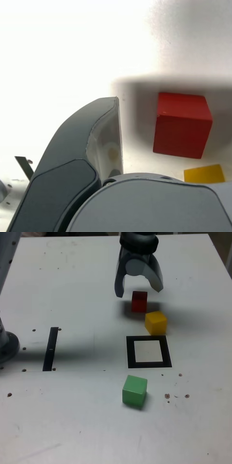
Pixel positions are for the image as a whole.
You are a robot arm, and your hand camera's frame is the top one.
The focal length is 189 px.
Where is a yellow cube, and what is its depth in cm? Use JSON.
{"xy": [205, 173], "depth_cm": 20.5}
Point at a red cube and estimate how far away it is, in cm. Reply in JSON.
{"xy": [182, 125], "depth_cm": 14.5}
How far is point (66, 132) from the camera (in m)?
0.090
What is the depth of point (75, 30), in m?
0.161
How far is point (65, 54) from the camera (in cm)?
17.4
